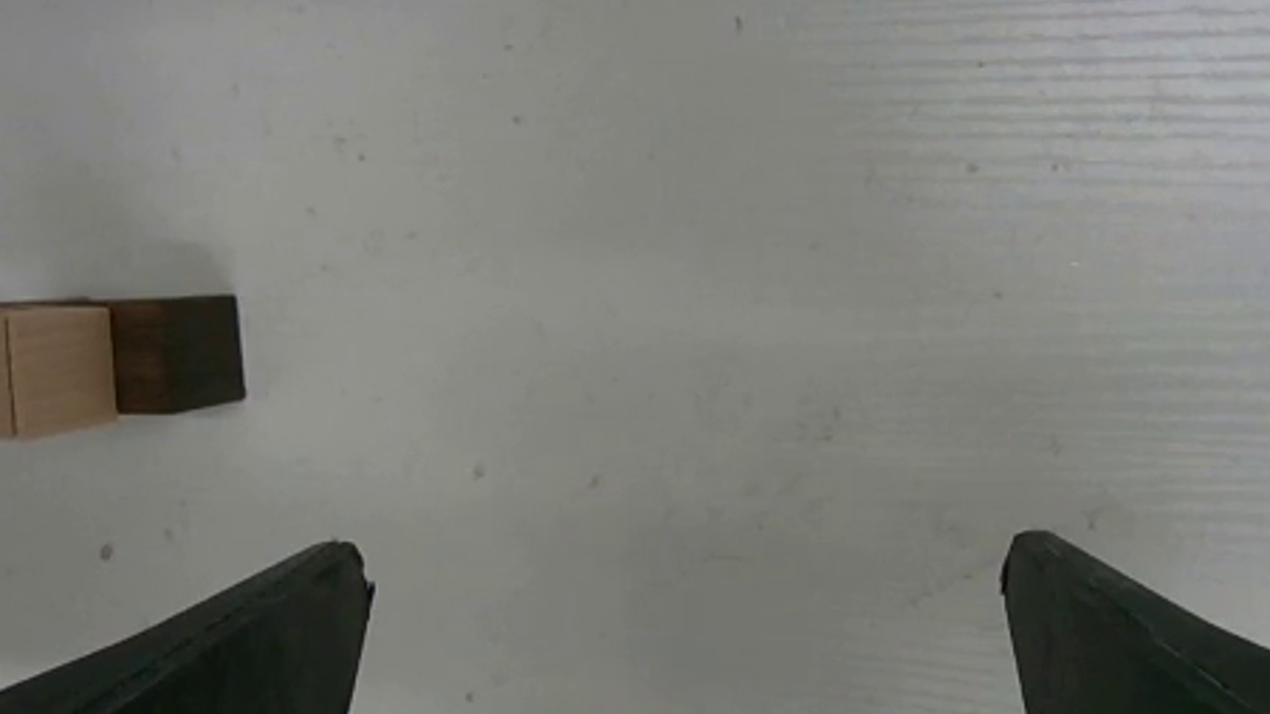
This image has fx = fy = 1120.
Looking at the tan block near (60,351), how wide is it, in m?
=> 0.026 m
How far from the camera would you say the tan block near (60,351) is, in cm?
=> 26.7 cm
